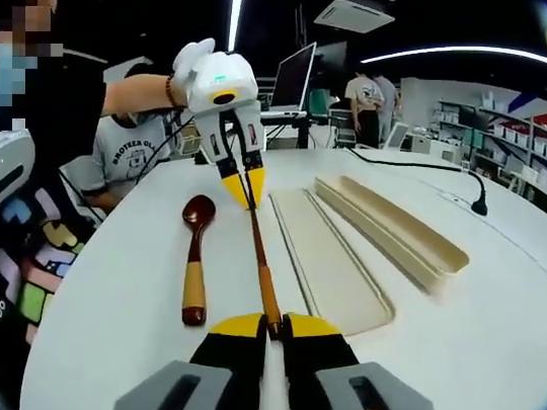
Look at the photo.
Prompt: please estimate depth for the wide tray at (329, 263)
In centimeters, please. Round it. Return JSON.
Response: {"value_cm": 17}

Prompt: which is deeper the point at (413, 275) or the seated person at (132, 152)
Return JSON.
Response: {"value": "seated person at (132, 152)"}

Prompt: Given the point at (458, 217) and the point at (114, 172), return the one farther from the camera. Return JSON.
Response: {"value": "point at (114, 172)"}

